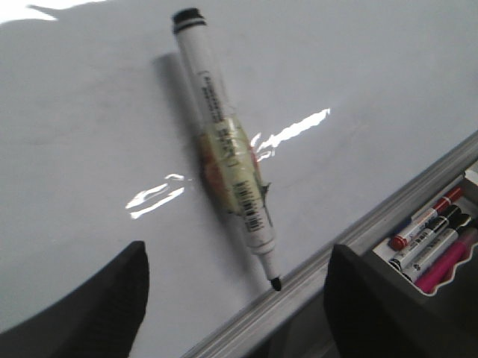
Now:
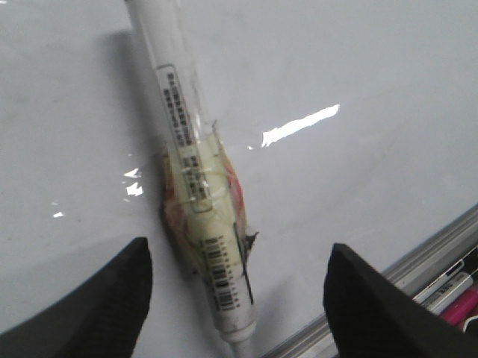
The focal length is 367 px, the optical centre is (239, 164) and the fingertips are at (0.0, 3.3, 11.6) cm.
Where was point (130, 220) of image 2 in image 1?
[181, 182]
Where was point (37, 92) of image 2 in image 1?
[119, 98]
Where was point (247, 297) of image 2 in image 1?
[267, 222]
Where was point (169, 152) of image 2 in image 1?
[207, 129]
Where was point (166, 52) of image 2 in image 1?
[203, 63]
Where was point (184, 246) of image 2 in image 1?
[220, 194]
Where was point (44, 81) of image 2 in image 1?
[122, 91]
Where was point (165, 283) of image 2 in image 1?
[208, 225]
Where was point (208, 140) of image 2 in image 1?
[233, 118]
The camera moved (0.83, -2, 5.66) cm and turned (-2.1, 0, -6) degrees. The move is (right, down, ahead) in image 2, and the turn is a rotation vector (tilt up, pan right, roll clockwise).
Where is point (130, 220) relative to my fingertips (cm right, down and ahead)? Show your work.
Same point in image 1: (181, 182)
Lens distortion: small
With the camera's turn undone = (181, 182) rotated by (2.1, 0, 6) degrees = (180, 162)
Parallax in y = 162 - 220 = -58 px
Pixels from centre = 162 - 164 = -2 px
Depth = (focal length * move down - pixels from centre * move ahead) / parallax = (367 * (-2) - (-2) * 5.66) / (-58) = (-734 - (-11.32)) / (-58) = -722.68 / (-58) = 12.5 cm
Right of the camera = (x - centre x) * depth / focal length = (130 - 239) * 12.5 / 367 = -3.7 cm
Down from the camera = (y - centre y) * depth / focal length = (220 - 164) * 12.5 / 367 = 1.9 cm
From the fingertips = (right, down, depth) - fingertips = (-3.7, 1.9, 12.5) - (0.0, 3.3, 11.6) = (-3.7, -1.4, 0.9) cm
Between the fingers? maybe
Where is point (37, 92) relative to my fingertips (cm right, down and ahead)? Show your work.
Same point in image 1: (119, 98)
Lens distortion: small
With the camera's turn undone = (119, 98) rotated by (2.1, 0, 6) degrees = (126, 72)
Parallax in x = 126 - 37 = 89 px
Pixels from centre = 126 - 239 = -113 px
Depth = (focal length * move right - pixels from centre * move ahead) / parallax = (367 * 0.83 - (-113) * 5.66) / 89 = (304.61 - (-639.58)) / 89 = 944.19 / 89 = 10.6 cm
Right of the camera: about -5.7 cm
Down from the camera: about -2.0 cm
From the fingertips = (right, down, depth) - fingertips = (-5.7, -2.0, 10.6) - (0.0, 3.3, 11.6) = (-5.7, -5.3, -1.0) cm
Between the fingers? no
